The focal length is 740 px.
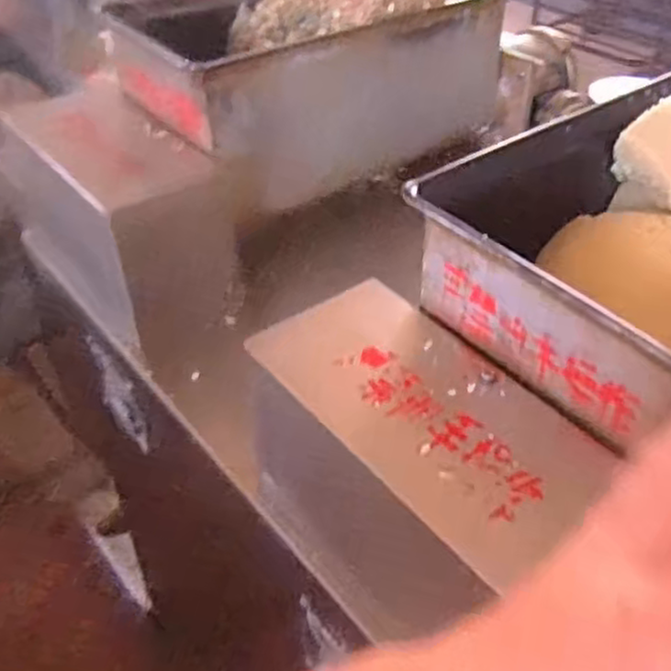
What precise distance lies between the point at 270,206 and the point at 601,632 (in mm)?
734

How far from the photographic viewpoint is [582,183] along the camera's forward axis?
2.080 feet

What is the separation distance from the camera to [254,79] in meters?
0.756

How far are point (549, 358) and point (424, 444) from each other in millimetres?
100

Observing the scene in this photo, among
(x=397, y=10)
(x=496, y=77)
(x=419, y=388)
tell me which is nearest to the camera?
(x=419, y=388)

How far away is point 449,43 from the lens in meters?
0.902

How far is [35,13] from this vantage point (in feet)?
6.281

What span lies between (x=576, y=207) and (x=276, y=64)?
0.349 meters

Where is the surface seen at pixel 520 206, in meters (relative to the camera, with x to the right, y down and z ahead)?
(0.162, -0.112, 0.623)

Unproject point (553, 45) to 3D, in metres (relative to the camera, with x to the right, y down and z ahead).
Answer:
(0.337, -0.449, 1.082)

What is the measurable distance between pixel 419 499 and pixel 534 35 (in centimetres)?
91.2

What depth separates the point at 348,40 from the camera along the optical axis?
2.634 feet

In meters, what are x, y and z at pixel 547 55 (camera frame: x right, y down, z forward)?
(0.317, -0.417, 1.044)

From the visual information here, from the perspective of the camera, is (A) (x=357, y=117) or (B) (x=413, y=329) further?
(A) (x=357, y=117)

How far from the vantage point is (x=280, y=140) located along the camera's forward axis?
2.719 ft

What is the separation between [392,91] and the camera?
35.20 inches

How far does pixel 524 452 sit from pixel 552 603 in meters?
0.241

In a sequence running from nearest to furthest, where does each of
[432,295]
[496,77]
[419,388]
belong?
[419,388]
[432,295]
[496,77]

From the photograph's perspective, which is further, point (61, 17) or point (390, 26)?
point (61, 17)

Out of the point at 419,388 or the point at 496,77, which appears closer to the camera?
the point at 419,388

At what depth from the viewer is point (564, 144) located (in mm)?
609

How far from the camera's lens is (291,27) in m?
0.891

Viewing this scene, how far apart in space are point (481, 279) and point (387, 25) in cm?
45.6
